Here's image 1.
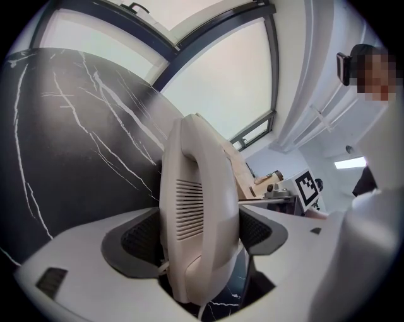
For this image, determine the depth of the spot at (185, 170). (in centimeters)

10.4

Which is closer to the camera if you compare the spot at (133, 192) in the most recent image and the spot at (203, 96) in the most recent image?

spot at (133, 192) in the most recent image

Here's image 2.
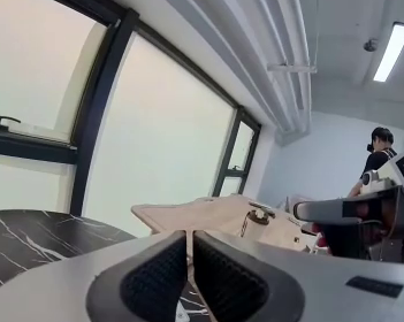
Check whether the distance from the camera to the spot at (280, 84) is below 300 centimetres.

Yes.

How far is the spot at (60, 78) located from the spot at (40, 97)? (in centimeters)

13.8

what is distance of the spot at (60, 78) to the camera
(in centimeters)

66.9

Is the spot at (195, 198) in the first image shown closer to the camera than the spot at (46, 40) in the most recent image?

Yes.

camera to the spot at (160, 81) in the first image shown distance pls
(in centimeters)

48.8

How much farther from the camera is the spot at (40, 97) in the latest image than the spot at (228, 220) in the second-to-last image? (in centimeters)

54.8

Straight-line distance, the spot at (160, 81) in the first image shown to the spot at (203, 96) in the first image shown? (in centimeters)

46.7

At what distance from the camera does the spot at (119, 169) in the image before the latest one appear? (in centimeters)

9.0

